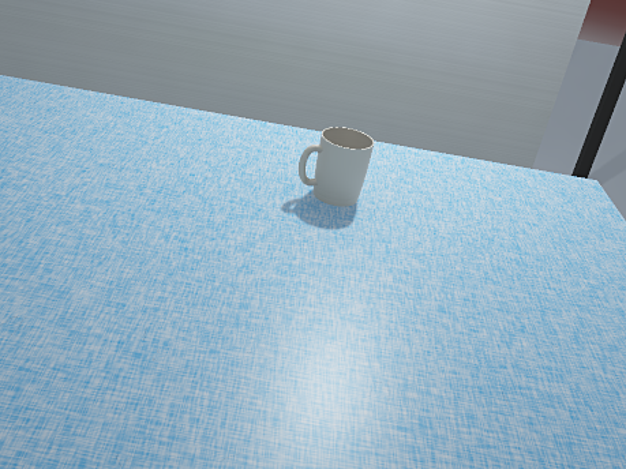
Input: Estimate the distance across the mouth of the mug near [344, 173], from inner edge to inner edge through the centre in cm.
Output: 6.8
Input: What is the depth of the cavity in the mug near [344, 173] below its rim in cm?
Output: 8.5
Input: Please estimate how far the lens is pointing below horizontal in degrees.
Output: 30
